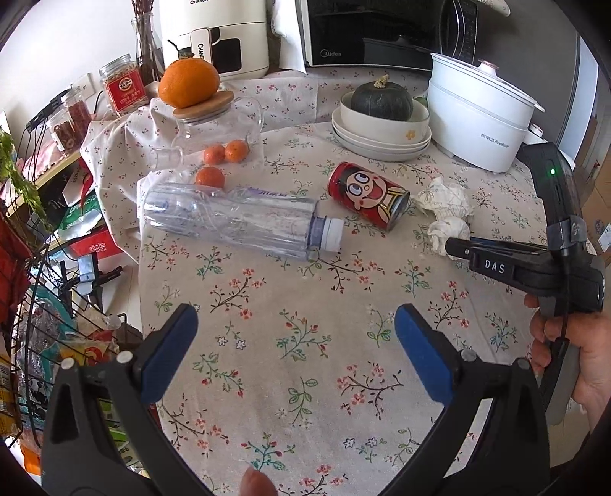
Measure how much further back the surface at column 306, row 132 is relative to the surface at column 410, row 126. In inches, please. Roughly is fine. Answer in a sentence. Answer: It's 5 inches deeper.
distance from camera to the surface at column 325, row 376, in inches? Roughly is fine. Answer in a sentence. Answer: The camera is 7 inches from the surface at column 325, row 376.
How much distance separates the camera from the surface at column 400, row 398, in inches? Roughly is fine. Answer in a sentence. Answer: It's roughly 6 inches from the lens.
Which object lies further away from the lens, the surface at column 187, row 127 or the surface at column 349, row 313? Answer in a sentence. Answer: My answer is the surface at column 187, row 127.
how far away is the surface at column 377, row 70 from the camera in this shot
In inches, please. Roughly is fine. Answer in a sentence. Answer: It's about 15 inches away.
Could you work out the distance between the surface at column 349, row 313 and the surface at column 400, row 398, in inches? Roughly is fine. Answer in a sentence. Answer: It comes to 4 inches.
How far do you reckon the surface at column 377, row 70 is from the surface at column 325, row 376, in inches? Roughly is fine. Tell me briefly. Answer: Around 22 inches, point to point.
